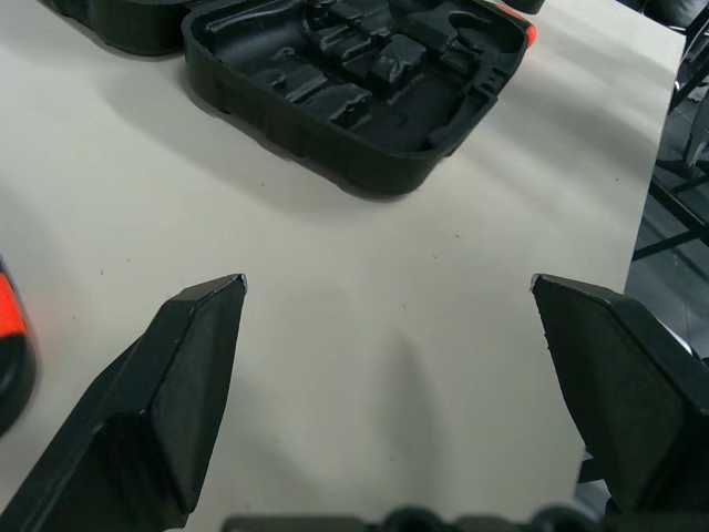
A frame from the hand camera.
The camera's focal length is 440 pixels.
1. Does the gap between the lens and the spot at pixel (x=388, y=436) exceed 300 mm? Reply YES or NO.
NO
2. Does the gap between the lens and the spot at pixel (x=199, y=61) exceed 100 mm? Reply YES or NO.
YES
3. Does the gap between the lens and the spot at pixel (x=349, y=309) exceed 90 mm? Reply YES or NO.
YES
